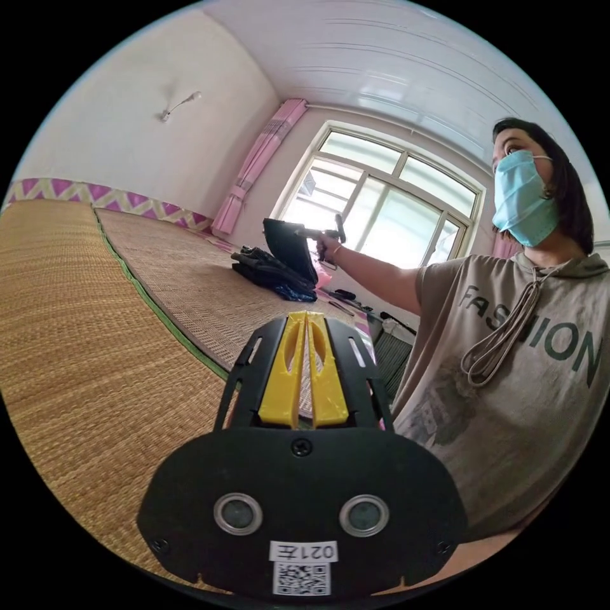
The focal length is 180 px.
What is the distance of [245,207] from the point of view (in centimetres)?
188.3

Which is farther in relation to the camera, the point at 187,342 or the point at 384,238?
the point at 384,238

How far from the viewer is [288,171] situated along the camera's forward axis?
1722 mm

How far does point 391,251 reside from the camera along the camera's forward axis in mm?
1723

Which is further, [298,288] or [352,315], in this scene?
[352,315]

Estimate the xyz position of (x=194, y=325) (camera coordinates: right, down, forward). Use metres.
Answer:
(-0.211, 0.033, 0.295)

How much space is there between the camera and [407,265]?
66.75 inches

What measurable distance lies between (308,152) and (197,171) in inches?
51.21

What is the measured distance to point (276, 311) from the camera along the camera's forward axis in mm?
593

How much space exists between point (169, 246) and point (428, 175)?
254.6 centimetres

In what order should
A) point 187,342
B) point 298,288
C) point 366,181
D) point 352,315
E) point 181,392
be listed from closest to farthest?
point 181,392 → point 187,342 → point 298,288 → point 352,315 → point 366,181

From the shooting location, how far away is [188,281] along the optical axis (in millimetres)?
454

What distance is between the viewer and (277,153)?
5.558 feet

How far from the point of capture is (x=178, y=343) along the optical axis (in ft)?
0.759

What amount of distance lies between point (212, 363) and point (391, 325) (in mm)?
1555

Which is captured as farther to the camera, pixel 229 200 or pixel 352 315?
pixel 229 200

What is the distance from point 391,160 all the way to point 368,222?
0.904m

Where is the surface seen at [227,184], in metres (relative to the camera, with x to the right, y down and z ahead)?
(-1.013, -1.546, 1.806)

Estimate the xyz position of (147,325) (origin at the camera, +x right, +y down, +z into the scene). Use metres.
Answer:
(-0.256, 0.028, 0.218)

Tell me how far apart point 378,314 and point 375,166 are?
1712 millimetres

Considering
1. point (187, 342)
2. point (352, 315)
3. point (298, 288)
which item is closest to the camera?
point (187, 342)

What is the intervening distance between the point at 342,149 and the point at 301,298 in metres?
2.130

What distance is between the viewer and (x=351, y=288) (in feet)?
5.739
